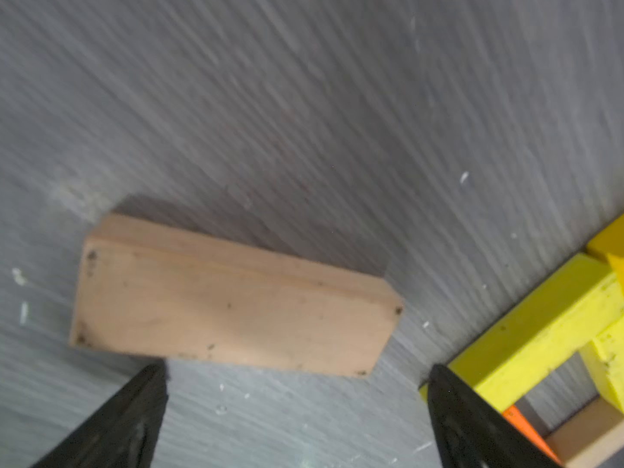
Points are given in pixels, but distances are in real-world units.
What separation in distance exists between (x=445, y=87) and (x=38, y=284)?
12.5 centimetres

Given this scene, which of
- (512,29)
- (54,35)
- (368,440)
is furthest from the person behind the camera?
(368,440)

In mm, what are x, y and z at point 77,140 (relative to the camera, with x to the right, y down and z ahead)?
(-55, -21, 63)

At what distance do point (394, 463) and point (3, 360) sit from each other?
17.4 centimetres

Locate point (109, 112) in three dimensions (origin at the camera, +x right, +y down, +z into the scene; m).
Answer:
(-0.047, -0.027, 0.063)

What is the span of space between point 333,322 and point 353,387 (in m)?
0.05

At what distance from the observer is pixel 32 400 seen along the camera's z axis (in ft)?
0.28

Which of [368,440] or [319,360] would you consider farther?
[368,440]

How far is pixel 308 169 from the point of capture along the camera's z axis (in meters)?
0.08

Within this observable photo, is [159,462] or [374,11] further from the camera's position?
[159,462]

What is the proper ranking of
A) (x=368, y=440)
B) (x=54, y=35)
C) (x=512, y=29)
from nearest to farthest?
(x=54, y=35) → (x=512, y=29) → (x=368, y=440)

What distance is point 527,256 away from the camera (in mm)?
125

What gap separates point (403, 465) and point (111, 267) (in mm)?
176

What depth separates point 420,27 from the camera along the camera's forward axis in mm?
76

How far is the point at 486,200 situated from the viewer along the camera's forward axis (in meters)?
0.11

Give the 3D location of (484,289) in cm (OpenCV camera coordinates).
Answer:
(6.9, 2.1, 12.5)

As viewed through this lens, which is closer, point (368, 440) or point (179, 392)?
point (179, 392)

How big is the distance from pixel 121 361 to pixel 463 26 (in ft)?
0.45

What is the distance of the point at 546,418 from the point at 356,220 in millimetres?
187

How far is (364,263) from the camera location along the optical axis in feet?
0.34

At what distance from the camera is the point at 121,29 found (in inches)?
2.26

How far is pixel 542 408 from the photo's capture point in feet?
0.59

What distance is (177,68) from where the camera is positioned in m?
0.06
